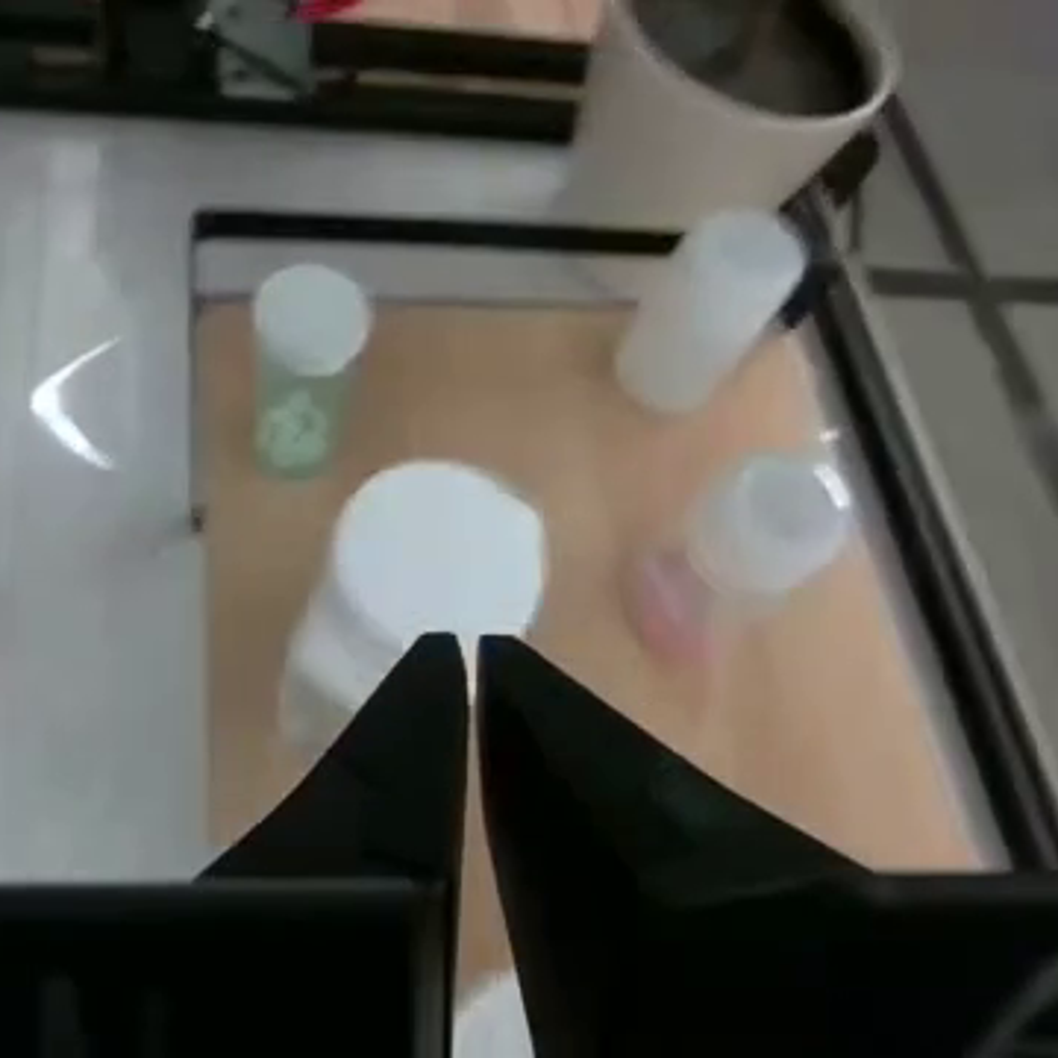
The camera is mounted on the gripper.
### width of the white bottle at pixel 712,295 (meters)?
0.034

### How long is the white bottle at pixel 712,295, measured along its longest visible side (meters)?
0.065

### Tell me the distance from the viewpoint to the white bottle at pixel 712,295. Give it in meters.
0.261

